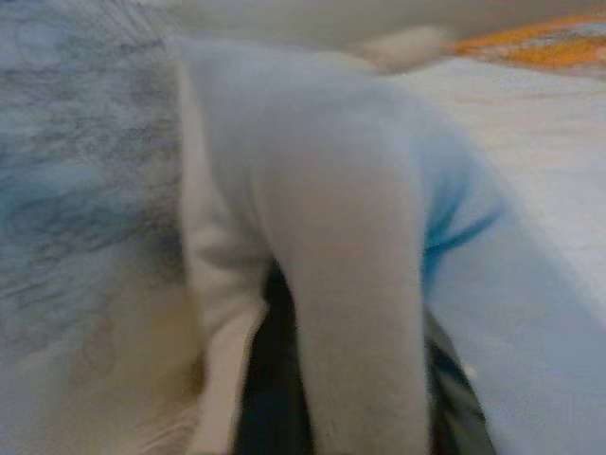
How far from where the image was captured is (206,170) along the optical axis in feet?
0.37

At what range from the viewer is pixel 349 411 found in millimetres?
56

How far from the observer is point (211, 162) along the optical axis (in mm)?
108

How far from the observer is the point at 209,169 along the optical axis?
0.11 metres

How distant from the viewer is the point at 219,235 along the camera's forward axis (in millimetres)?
112

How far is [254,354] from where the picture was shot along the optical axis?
0.199 ft

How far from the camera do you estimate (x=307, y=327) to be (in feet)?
0.20

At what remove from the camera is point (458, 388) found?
6.1 cm
